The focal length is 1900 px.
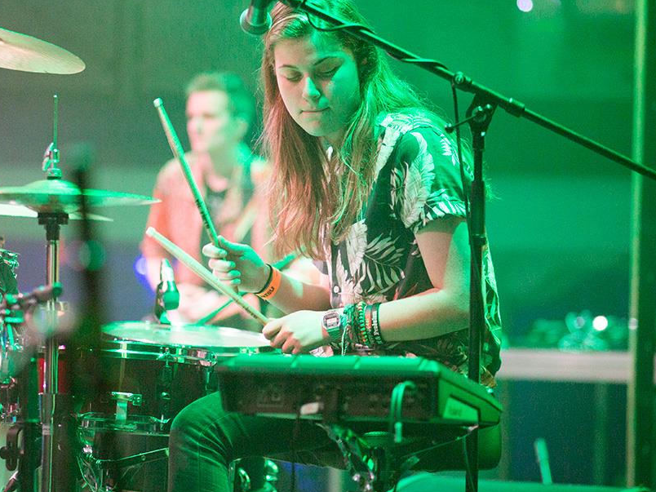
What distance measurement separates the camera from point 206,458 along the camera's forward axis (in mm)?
3546

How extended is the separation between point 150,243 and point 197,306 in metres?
0.44

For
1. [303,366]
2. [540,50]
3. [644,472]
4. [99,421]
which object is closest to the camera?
[303,366]

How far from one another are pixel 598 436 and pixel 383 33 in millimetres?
2220

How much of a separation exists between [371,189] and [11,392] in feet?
3.24

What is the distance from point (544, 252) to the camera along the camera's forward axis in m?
10.9

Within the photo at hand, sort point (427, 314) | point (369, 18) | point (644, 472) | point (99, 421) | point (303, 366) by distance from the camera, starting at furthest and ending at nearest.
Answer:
point (369, 18) > point (644, 472) > point (99, 421) > point (427, 314) > point (303, 366)

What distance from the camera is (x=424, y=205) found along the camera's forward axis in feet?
12.1

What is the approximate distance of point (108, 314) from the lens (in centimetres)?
712

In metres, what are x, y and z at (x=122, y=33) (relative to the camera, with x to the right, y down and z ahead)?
(-0.75, -0.78, 6.92)

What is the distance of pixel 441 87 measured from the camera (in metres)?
10.2

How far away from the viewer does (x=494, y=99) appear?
3.55m

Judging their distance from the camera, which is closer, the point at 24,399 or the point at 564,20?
the point at 24,399

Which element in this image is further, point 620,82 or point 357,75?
point 620,82

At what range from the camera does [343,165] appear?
410cm

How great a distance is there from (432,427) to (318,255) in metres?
1.36

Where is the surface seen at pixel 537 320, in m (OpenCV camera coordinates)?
(1.20, 0.42, 10.91)

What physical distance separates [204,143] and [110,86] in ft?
3.01

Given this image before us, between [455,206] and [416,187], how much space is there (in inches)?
4.8

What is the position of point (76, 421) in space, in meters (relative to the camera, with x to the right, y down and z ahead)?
(-0.58, 0.41, 4.38)

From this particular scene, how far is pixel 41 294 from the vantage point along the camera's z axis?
11.9 feet

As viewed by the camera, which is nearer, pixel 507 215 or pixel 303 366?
pixel 303 366

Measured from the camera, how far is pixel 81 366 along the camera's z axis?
4367 mm
